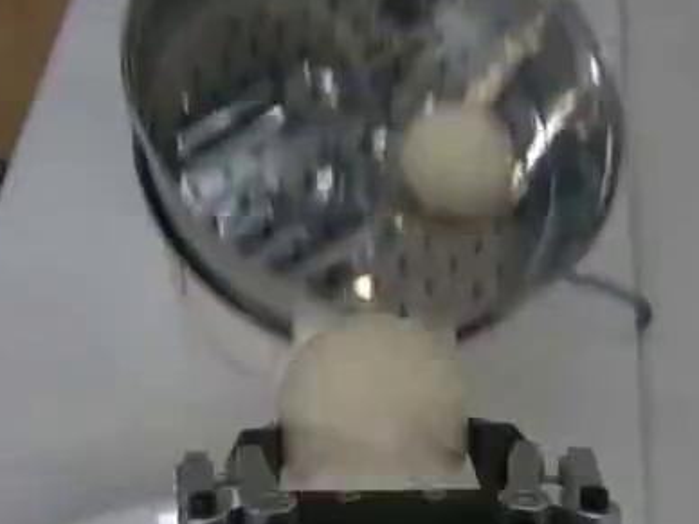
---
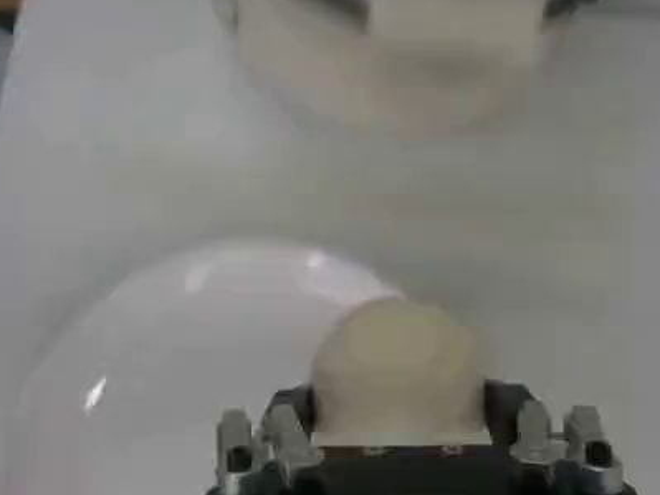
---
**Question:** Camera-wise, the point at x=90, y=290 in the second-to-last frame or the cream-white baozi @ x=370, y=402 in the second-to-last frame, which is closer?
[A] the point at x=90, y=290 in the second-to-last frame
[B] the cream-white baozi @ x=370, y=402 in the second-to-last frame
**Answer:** [B] the cream-white baozi @ x=370, y=402 in the second-to-last frame

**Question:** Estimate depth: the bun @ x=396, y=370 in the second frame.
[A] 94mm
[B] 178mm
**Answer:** [B] 178mm

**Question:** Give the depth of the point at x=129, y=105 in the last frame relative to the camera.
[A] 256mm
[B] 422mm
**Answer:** [B] 422mm

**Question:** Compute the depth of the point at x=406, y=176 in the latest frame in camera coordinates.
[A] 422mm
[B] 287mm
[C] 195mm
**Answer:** [A] 422mm

